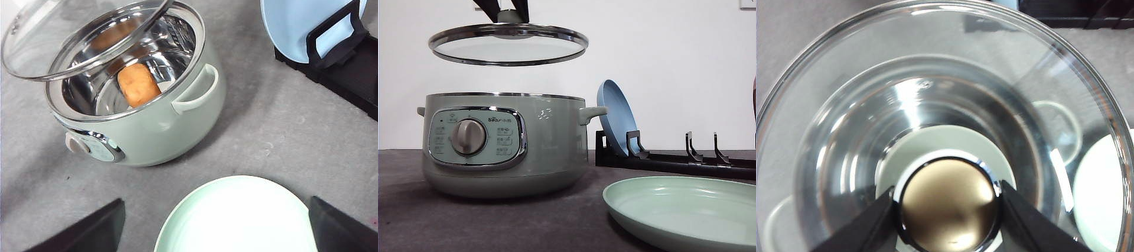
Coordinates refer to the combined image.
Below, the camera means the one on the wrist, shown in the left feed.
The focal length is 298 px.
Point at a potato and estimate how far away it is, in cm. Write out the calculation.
Location: (139, 85)
Endpoints: (121, 92), (152, 76)
Size in pixels = sqrt((152 - 121)^2 + (92 - 76)^2) = 35 px
True size: about 5.1 cm
Depth = focal length * true size / size in pixels = 298 * 5.1 / 35 = 43.4 cm
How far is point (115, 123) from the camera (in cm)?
35.4
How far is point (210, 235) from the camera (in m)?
0.37
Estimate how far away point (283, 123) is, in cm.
45.0
